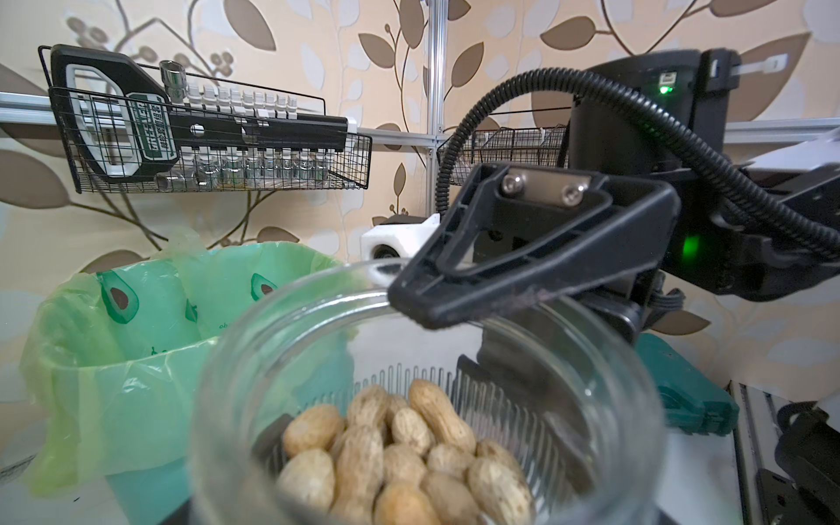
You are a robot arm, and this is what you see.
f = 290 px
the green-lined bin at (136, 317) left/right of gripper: left
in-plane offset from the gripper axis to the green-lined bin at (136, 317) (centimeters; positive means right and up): [-28.9, -9.4]
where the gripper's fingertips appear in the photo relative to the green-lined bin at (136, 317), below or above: below
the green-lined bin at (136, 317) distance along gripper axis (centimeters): 18.0
